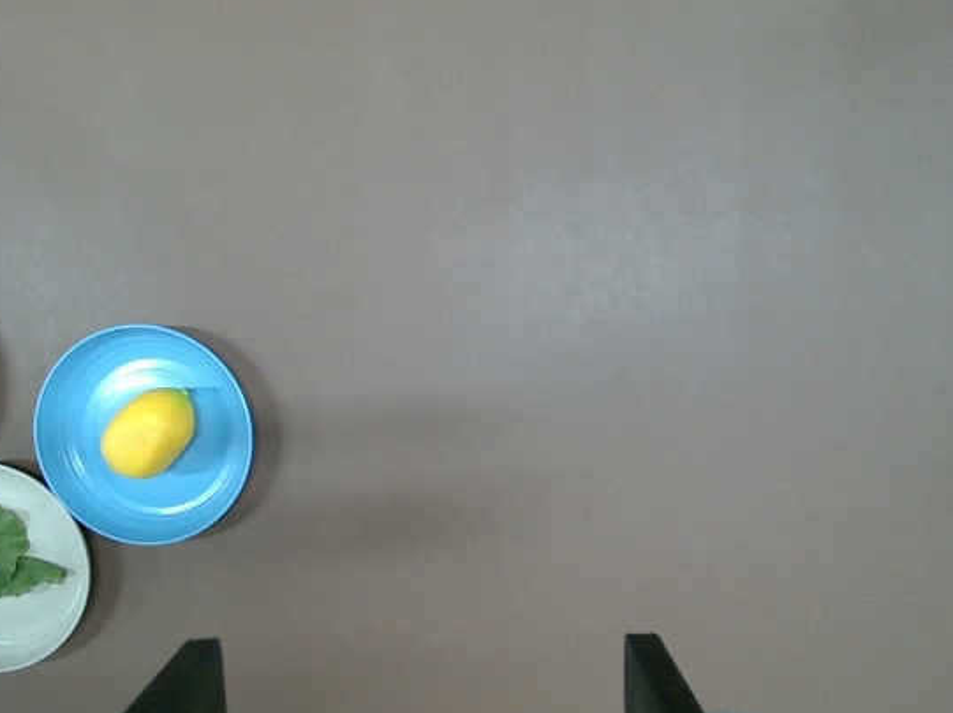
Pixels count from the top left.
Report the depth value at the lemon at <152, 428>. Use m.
0.562 m.
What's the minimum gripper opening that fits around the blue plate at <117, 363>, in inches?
7.7 in.
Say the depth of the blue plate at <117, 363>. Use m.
0.612 m.
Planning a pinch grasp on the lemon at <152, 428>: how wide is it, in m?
0.061 m.
